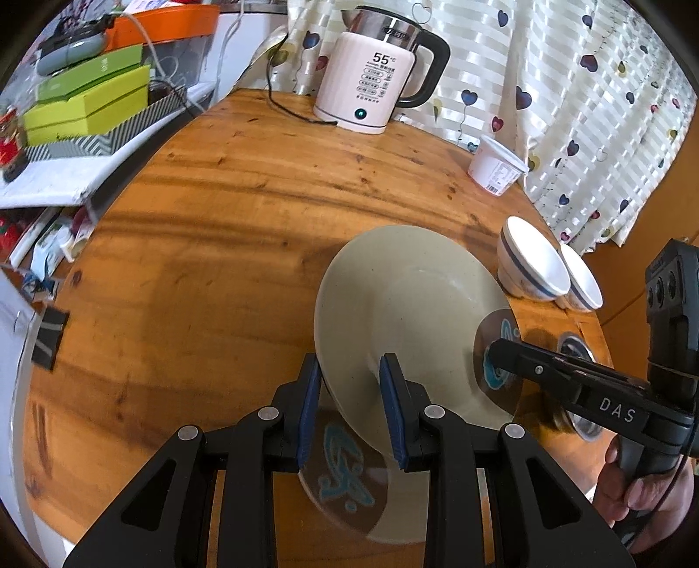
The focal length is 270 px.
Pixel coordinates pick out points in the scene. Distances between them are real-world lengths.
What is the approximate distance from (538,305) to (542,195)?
0.77 meters

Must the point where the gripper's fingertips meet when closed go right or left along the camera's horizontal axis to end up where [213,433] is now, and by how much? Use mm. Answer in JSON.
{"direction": "left", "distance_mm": 44}

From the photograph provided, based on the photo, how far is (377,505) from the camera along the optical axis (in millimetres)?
111

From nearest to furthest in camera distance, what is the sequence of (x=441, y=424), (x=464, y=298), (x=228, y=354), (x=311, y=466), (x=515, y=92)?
(x=441, y=424) → (x=311, y=466) → (x=228, y=354) → (x=464, y=298) → (x=515, y=92)

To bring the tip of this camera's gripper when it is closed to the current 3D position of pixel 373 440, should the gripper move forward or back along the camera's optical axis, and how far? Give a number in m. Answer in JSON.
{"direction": "back", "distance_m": 0.019}

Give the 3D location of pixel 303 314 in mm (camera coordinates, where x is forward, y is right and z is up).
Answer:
(189, -31, -15)

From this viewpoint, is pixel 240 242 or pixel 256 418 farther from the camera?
pixel 240 242

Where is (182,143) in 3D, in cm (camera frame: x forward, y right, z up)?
(26.4, -21.6, 19.7)

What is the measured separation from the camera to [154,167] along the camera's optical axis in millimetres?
227

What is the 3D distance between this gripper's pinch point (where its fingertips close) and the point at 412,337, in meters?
0.05

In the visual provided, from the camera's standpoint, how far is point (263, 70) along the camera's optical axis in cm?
42.7

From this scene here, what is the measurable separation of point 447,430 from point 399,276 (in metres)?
0.12

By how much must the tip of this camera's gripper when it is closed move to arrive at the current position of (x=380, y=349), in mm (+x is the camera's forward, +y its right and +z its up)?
(15, 18, 4)

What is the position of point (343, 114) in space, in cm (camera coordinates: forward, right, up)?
(38.7, -0.7, 30.6)

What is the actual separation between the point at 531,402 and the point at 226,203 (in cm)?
35.4

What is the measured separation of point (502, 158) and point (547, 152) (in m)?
0.40

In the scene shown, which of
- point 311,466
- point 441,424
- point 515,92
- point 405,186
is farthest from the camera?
point 515,92

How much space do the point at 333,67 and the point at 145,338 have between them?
0.47m

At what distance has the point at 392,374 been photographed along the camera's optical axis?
10.3 cm

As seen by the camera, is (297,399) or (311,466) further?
(311,466)

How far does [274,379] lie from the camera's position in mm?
157

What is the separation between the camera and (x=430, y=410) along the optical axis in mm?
78

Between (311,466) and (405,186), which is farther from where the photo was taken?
(405,186)

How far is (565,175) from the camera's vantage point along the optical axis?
667 millimetres

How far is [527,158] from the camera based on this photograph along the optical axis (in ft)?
1.73

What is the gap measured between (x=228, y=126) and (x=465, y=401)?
1.417ft

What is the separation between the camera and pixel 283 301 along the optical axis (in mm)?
189
